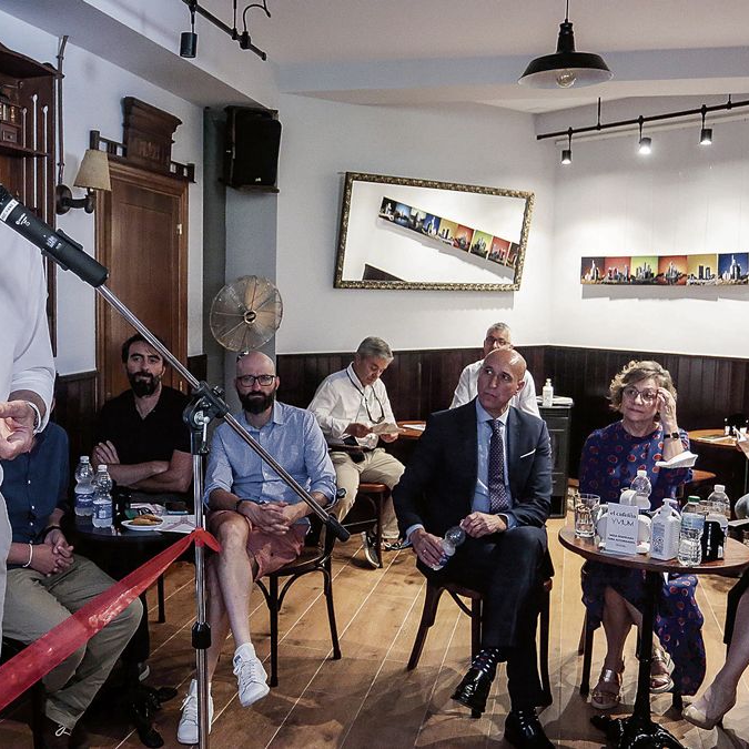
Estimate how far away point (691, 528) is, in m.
2.80
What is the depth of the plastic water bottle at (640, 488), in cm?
306.8
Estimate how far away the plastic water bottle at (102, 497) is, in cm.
312.5
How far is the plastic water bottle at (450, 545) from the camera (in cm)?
324.6
